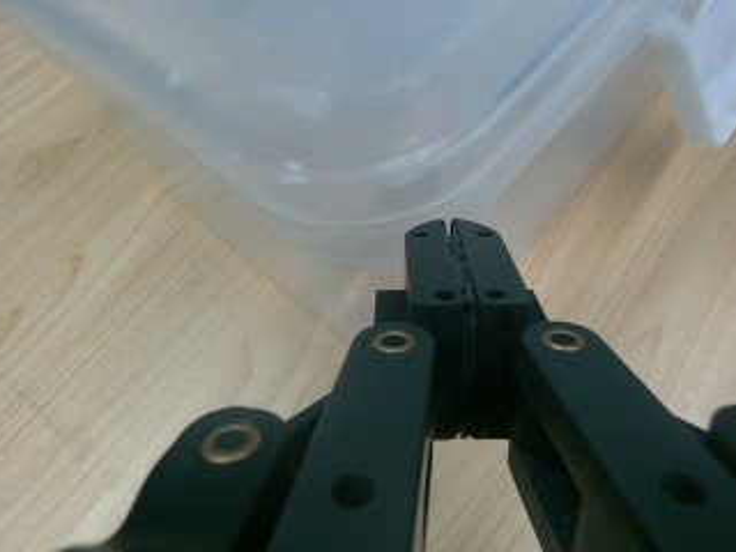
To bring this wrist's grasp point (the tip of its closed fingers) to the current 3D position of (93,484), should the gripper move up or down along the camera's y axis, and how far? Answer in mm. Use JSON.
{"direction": "down", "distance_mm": 69}

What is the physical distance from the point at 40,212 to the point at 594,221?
26.4 centimetres

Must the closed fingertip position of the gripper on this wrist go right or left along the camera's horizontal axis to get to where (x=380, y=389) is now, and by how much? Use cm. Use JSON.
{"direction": "left", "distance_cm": 1.8}

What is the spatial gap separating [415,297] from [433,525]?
0.370 ft

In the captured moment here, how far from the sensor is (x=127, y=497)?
18.8 cm

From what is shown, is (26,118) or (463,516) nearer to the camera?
(463,516)

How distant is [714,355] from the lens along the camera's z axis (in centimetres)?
17.8

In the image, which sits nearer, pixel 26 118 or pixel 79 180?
pixel 79 180

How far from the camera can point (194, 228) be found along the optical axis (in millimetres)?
241

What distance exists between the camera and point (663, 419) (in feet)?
0.187

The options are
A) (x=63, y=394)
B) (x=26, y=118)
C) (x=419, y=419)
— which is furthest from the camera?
(x=26, y=118)

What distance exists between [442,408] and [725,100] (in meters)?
0.165

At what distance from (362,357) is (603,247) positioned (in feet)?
0.546

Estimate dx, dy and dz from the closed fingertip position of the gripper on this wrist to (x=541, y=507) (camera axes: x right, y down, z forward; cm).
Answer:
(0.5, 2.6, -4.2)

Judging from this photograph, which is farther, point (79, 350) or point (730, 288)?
point (79, 350)

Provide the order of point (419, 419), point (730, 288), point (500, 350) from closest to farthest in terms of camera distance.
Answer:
point (419, 419)
point (500, 350)
point (730, 288)

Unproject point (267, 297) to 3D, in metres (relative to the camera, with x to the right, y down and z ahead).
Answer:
(-0.042, 0.009, 0.217)

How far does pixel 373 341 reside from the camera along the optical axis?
8.0cm

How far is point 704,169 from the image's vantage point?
216mm

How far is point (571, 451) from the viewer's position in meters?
0.059

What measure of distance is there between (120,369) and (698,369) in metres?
0.227

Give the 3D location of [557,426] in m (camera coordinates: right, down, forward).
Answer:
(0.025, 0.020, 0.063)

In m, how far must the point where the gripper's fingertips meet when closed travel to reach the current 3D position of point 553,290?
0.104

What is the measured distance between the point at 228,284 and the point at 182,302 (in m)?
0.021

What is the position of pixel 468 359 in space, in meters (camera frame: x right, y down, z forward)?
(0.018, 0.015, 0.089)

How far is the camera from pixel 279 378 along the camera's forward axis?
0.655 feet

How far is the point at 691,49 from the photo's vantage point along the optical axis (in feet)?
0.482
